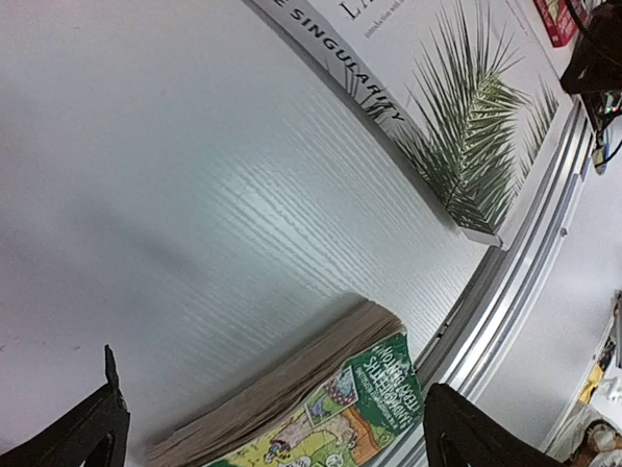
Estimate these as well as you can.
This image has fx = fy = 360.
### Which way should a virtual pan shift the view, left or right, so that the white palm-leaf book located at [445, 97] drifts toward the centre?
Right.

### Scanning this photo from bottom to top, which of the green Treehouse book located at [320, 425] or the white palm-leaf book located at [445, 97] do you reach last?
The white palm-leaf book.

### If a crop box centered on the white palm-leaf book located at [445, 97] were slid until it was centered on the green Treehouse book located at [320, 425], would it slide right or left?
Left.

